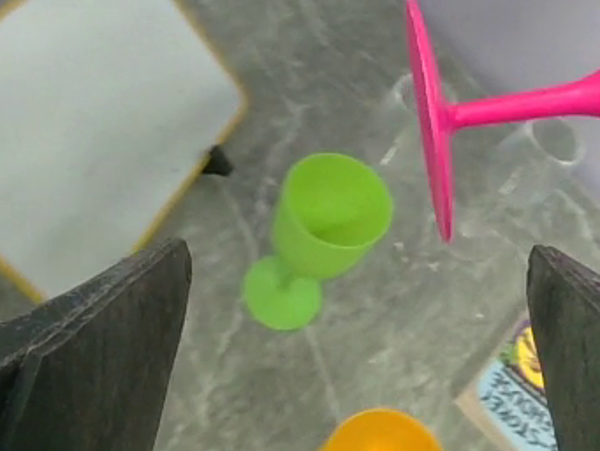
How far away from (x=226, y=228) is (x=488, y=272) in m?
0.282

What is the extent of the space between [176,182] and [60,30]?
0.161 meters

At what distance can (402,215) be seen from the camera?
731 millimetres

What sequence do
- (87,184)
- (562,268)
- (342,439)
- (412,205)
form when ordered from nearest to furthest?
1. (562,268)
2. (342,439)
3. (87,184)
4. (412,205)

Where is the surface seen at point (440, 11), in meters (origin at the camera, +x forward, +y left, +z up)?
(0.917, -0.193, 0.294)

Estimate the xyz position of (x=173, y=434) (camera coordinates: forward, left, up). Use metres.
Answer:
(0.559, 0.097, -0.161)

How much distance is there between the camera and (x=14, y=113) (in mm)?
533

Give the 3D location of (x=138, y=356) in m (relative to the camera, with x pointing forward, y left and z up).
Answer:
(0.132, 0.029, -0.024)

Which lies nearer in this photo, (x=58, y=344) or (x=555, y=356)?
(x=58, y=344)

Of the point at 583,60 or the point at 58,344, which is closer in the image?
the point at 58,344

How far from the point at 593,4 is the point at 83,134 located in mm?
573

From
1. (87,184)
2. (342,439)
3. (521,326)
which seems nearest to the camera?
(342,439)

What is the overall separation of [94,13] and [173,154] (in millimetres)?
138

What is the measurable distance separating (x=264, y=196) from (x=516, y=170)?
0.246 m

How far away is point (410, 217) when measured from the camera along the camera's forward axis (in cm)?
73.2

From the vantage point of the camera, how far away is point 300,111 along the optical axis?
76.2 centimetres

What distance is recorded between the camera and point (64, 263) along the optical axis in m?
0.549

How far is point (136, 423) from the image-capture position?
13.2 centimetres

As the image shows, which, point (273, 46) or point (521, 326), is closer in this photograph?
point (521, 326)

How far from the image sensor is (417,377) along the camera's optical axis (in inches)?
25.30

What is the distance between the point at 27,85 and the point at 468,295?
1.488ft

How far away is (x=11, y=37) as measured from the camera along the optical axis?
53.6 centimetres

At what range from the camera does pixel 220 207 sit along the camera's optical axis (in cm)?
67.3
